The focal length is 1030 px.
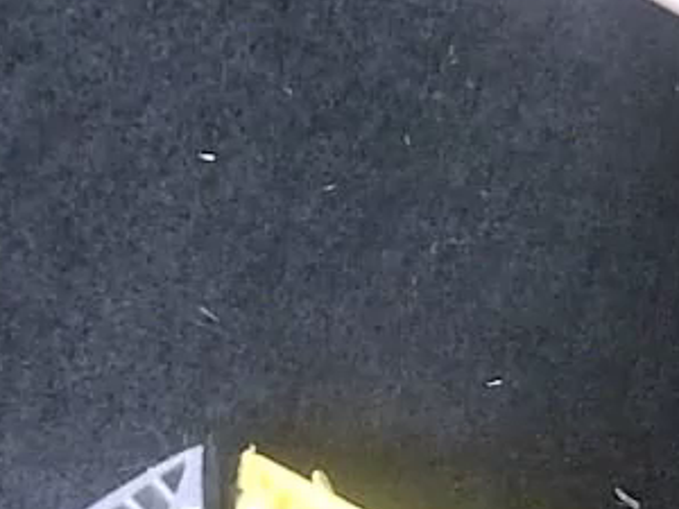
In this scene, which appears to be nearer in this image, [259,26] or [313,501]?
[313,501]

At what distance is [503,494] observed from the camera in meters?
0.140

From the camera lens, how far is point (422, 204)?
0.472 feet

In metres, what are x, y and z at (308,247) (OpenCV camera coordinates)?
(-0.004, -0.001, 0.142)

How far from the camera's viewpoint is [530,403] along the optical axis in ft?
0.466

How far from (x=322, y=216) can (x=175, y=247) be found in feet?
0.068

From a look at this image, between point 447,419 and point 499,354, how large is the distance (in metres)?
0.012

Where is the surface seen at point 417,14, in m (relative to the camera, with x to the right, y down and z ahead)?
(0.011, -0.033, 0.147)

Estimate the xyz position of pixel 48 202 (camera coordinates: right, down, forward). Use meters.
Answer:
(-0.039, -0.007, 0.139)

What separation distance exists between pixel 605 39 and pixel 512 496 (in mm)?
66

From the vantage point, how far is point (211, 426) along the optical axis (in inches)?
5.42

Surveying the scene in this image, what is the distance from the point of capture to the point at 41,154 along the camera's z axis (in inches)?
5.49

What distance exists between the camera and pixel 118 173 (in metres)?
0.140

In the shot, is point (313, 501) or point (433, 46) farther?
point (433, 46)

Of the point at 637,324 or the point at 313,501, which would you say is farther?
the point at 637,324

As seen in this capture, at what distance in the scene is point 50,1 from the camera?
14.2 cm

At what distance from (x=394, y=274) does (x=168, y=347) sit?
0.107ft

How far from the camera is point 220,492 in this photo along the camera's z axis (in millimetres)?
136

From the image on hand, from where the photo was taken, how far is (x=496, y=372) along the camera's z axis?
0.467ft

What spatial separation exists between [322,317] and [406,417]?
0.018m

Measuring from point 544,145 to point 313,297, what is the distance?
0.039 meters
